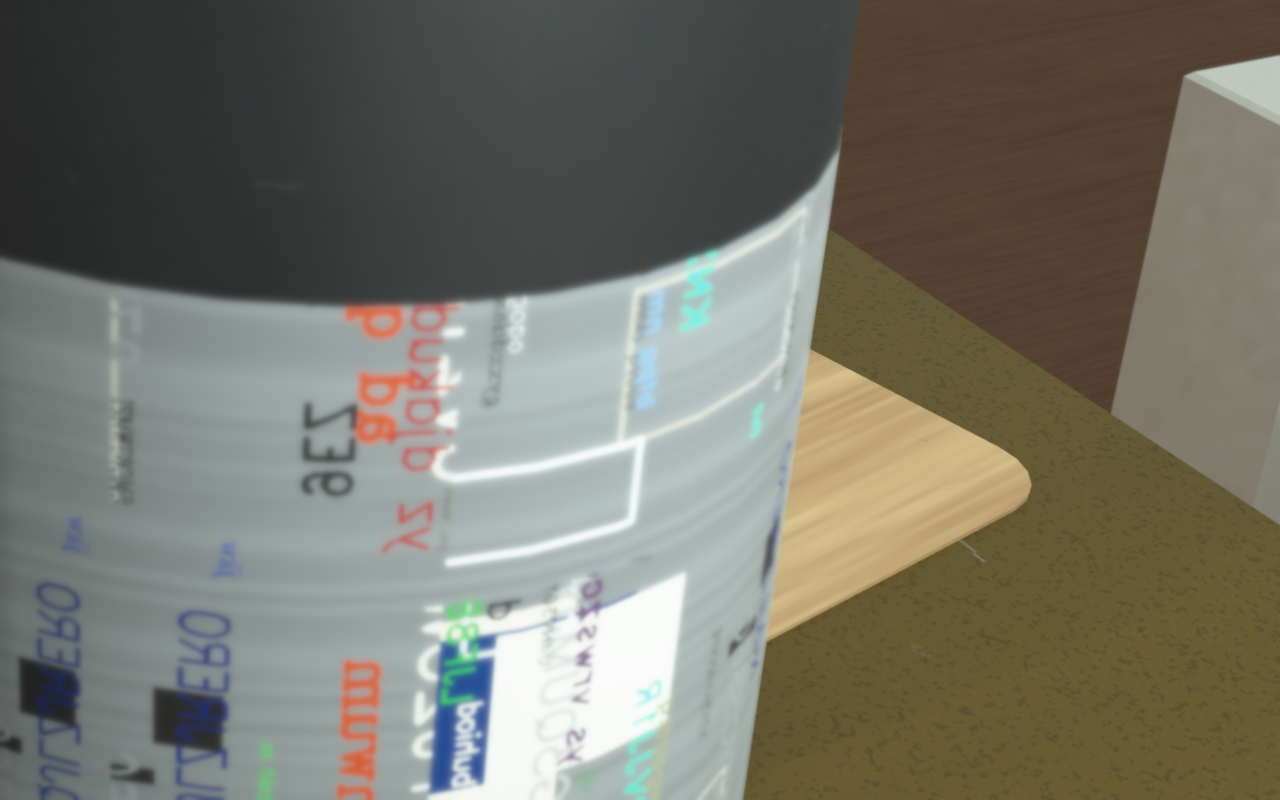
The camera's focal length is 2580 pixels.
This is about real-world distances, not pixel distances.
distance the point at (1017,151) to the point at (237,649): 2219mm
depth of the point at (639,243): 181mm
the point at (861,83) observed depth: 2469mm
